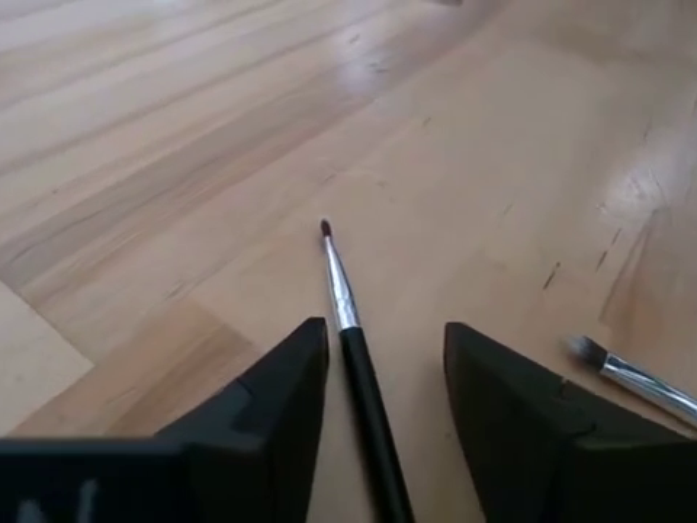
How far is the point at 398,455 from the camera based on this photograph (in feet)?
0.313

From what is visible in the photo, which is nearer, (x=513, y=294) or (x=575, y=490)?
(x=575, y=490)

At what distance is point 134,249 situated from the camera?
0.123m

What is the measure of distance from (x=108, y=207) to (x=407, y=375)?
9.4 cm

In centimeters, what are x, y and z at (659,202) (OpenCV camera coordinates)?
(10.9, -2.0, 16.4)

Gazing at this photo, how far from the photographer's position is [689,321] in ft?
0.425

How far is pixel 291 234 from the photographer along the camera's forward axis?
0.443ft

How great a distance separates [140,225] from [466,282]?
9.2cm

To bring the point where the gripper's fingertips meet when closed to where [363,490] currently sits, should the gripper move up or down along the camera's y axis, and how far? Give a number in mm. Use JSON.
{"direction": "down", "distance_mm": 25}

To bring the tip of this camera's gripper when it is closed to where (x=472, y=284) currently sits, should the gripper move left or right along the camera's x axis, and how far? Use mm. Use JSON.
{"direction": "right", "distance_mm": 25}

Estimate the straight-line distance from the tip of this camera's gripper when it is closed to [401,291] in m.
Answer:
0.020

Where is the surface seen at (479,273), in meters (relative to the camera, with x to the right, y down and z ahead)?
(0.037, 0.004, 0.133)

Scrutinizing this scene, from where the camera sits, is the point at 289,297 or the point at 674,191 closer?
the point at 289,297

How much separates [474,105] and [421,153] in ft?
0.140

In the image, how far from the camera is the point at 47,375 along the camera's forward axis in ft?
0.323

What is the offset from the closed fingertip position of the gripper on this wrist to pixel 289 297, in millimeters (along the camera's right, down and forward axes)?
(-24, -11, 10)

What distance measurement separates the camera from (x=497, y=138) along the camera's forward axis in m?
0.179

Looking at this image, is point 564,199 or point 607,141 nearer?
point 564,199

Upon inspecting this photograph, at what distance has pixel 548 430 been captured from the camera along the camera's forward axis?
63 mm

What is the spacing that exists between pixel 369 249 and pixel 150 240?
60 millimetres

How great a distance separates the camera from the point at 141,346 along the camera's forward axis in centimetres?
10.4

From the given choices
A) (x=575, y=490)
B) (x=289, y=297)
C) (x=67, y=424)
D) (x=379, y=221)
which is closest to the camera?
(x=575, y=490)

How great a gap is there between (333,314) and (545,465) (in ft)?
0.210

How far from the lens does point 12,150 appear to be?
0.464 ft

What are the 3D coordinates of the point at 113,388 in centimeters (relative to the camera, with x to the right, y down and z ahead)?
(-5.0, 2.7, 9.8)

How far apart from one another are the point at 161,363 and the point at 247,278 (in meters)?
0.030

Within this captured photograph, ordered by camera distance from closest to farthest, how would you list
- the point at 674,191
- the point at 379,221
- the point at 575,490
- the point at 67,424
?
the point at 575,490 < the point at 67,424 < the point at 379,221 < the point at 674,191
